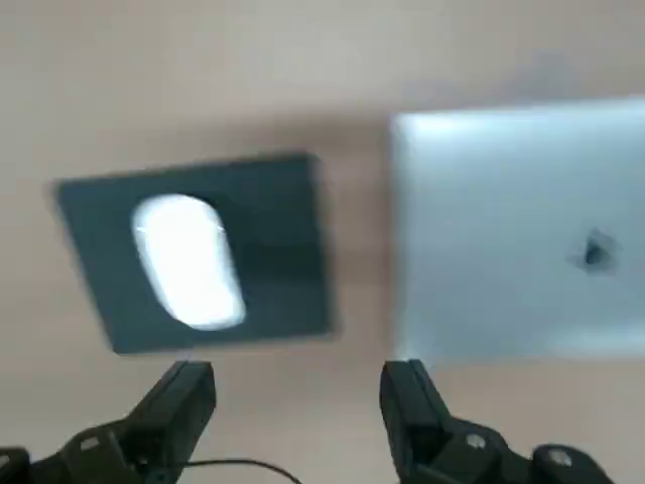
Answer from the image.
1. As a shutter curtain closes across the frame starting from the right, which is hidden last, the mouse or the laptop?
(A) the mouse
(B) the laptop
A
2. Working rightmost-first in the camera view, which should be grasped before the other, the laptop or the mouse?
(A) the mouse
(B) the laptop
B
